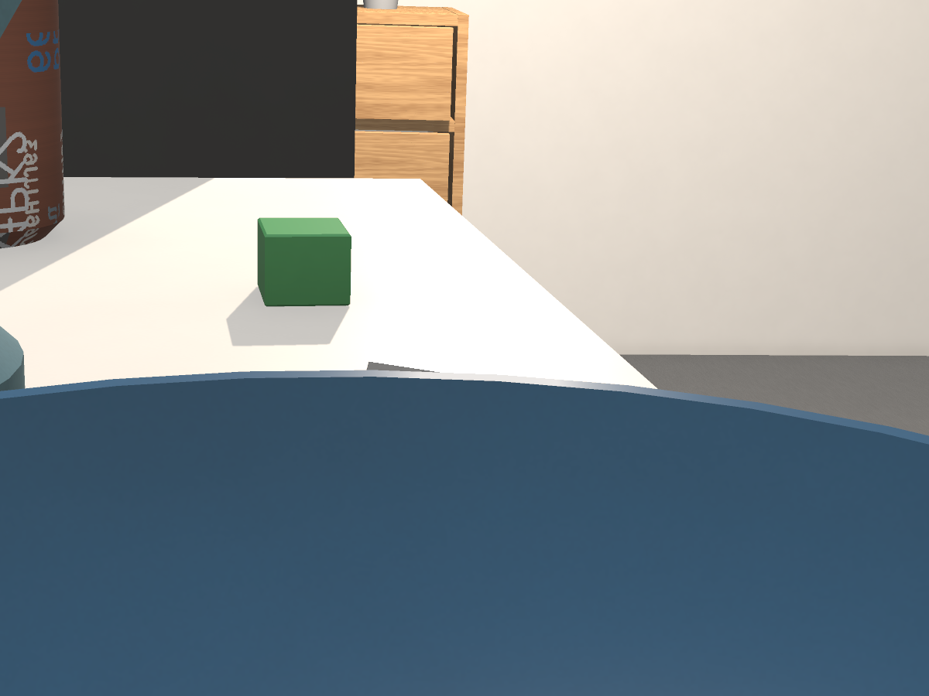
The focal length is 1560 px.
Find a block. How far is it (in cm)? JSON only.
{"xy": [303, 261], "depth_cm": 41.4}
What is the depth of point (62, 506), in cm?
17.6
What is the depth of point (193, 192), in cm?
59.3
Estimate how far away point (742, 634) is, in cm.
17.3
